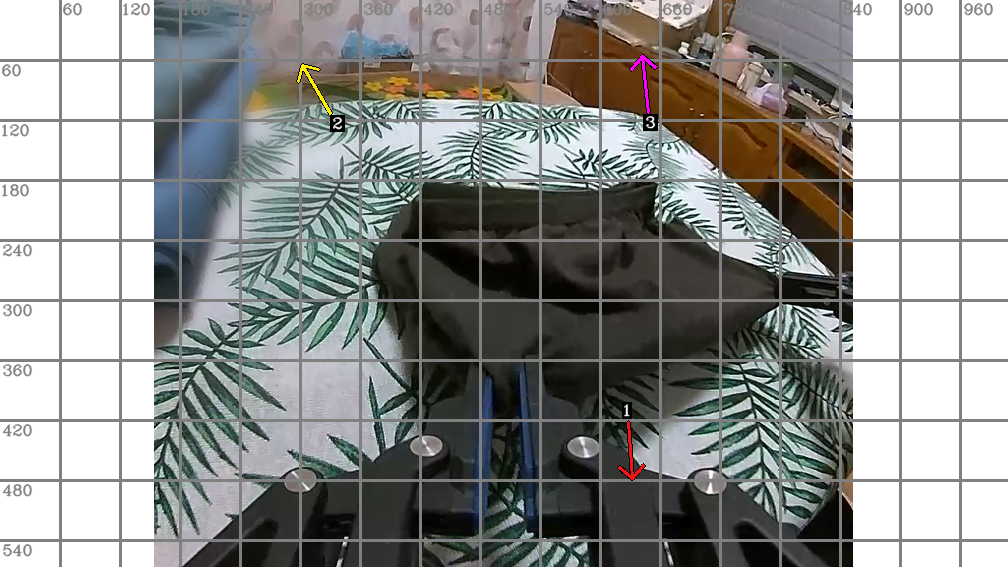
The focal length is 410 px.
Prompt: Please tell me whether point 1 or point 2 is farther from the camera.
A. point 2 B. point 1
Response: A.

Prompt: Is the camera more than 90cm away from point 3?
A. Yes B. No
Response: A.

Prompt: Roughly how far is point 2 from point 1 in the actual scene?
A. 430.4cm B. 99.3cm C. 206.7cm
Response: C.

